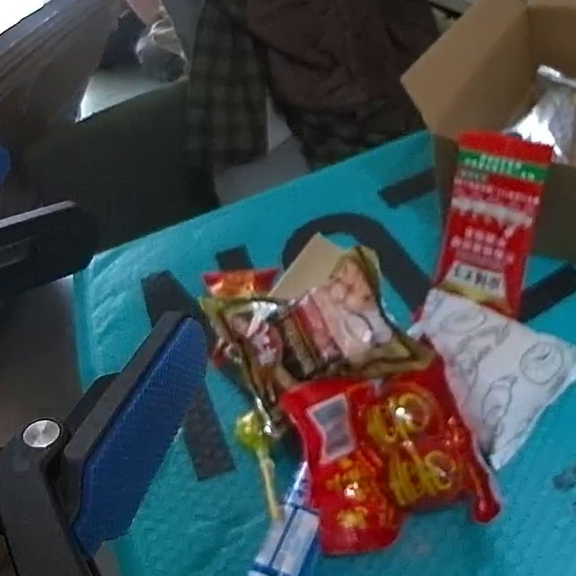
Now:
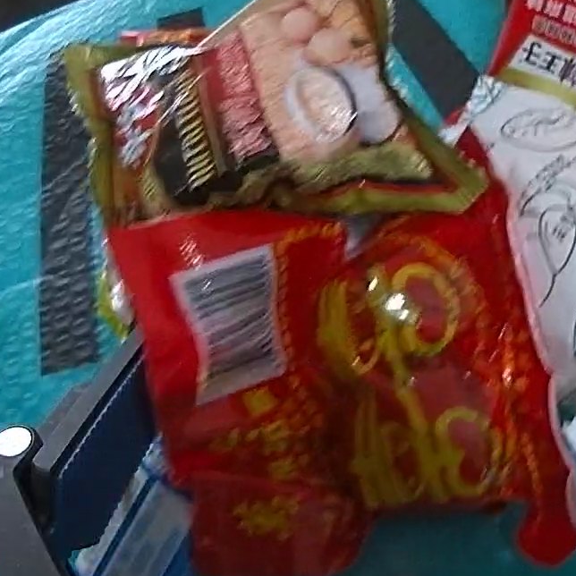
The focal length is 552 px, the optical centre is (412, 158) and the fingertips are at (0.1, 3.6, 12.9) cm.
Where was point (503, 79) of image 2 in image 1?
[442, 288]
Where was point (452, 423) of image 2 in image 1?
[432, 458]
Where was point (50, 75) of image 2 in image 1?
[147, 296]
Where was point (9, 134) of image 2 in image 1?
[128, 338]
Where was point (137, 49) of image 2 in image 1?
[248, 304]
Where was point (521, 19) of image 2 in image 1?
[449, 253]
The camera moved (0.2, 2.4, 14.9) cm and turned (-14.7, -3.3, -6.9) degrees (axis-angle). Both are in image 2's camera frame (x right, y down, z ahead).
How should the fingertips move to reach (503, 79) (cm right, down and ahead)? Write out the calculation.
In image 1: (442, 288)
Lens distortion: too large to triangulate
Depth by eye ≈ 19.2 cm
Right of the camera = (x − centre x) × depth / focal length = (503 − 412) × 19.2 / 552 = 3.2 cm
Down from the camera = (y − centre y) × depth / focal length = (79 − 158) × 19.2 / 552 = -2.7 cm
Offset = (right, down, depth) − fingertips = (3.2, -2.7, 19.2) − (0.1, 3.6, 12.9) = (3.1, -6.3, 6.3) cm
Is that point where the fingertips would close? no
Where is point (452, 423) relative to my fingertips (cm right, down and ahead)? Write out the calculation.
In image 1: (432, 458)
Lens distortion: too large to triangulate
Depth by eye ≈ 9.8 cm
Right of the camera ≈ 0.8 cm
Down from the camera ≈ 5.1 cm
Offset = (right, down, depth) − fingertips = (0.8, 5.1, 9.8) − (0.1, 3.6, 12.9) = (0.7, 1.5, -3.1) cm
Is that point where the fingertips would close? maybe
